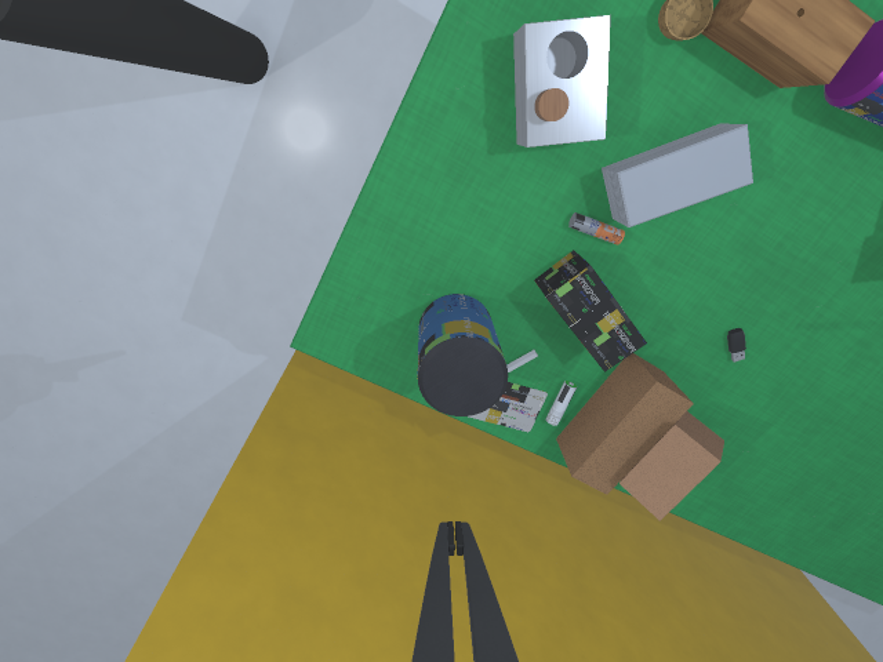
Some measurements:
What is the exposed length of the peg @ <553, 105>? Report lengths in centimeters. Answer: 1.5 cm
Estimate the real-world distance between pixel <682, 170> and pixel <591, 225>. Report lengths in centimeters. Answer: 8.3 cm
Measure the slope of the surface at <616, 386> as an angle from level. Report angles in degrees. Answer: 90 deg
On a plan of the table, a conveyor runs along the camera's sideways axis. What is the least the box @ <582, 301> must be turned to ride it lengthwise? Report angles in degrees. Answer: 50 deg
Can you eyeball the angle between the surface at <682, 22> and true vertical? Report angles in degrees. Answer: 90 deg
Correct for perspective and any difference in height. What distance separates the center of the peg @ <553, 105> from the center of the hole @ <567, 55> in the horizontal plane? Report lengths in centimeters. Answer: 3.5 cm
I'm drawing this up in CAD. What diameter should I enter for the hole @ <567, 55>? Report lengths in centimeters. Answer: 3.1 cm
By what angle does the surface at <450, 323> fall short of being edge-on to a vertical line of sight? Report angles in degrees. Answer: 0 deg
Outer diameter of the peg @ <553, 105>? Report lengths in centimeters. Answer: 2.2 cm
